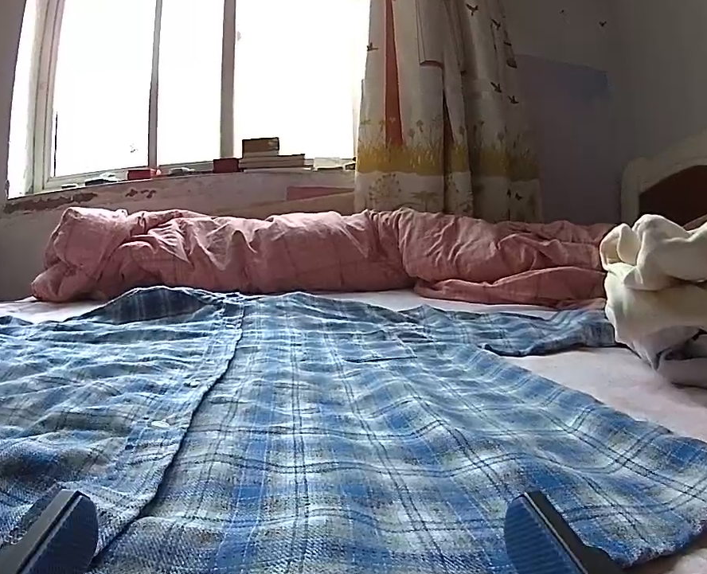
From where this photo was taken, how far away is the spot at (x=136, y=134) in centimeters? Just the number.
163.9

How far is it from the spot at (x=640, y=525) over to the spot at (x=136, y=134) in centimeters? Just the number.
186.8

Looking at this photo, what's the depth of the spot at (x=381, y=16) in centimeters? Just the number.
139.5

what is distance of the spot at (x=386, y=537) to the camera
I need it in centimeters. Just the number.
14.9

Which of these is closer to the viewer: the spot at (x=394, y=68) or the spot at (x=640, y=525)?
spot at (x=640, y=525)

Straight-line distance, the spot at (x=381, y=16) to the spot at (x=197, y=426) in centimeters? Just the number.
149.0

